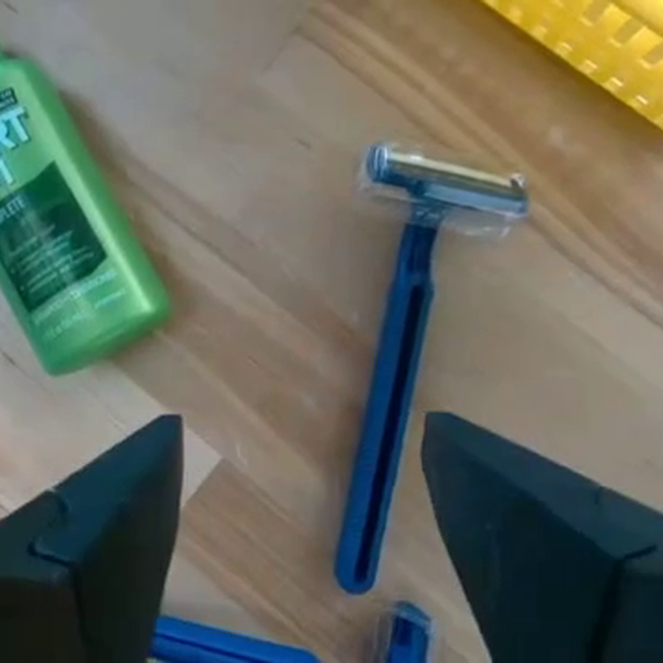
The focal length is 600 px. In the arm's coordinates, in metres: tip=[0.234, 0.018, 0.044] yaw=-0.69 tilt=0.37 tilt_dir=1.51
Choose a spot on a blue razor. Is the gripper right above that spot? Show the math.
Blue razor: pixel (404, 376)
Going straight down, the gripper lands at: (340, 393)
Gap right in the picture ≈ 0.016 m
Gap up in the picture ≈ 0.004 m
Picture right, in the arm's axes = (cos(yaw), sin(yaw)) = (cos(-0.69), sin(-0.69)) = (0.771, -0.637)
Picture up, in the arm's axes = (-sin(yaw), cos(yaw)) = (0.637, 0.771)
Move = gap right × picture right + gap up × picture up = 0.016 × (0.771, -0.637) + 0.004 × (0.637, 0.771) = (0.015, -0.007) m
New position = tip + move = (0.234, 0.018) + (0.015, -0.007) = (0.249, 0.011) m
Distance to move = √(0.015² + (-0.007)²) = 0.017 m
Lined up (within 0.02 m)? 0.017 < 0.02, so yes
